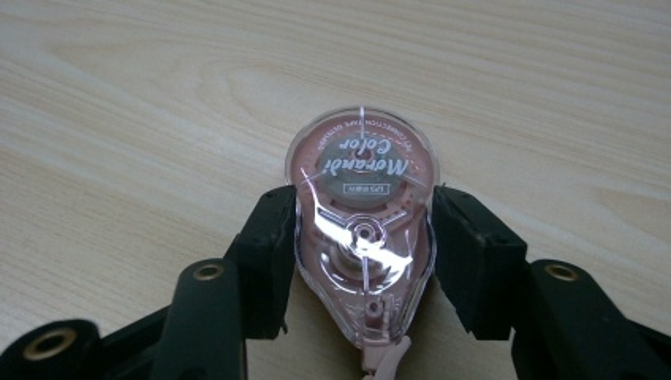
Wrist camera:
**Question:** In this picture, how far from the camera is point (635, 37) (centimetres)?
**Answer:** Looks like 16.9 cm.

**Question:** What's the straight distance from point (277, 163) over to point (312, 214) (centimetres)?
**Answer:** They're about 4.8 cm apart.

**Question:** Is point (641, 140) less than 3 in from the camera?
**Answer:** Nope

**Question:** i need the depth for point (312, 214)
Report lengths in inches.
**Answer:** Roughly 3.6 in from the viewpoint.

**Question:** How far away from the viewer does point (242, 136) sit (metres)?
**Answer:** 0.140 m, roughly.

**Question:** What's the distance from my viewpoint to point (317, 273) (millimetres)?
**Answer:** I'd say 86 mm.

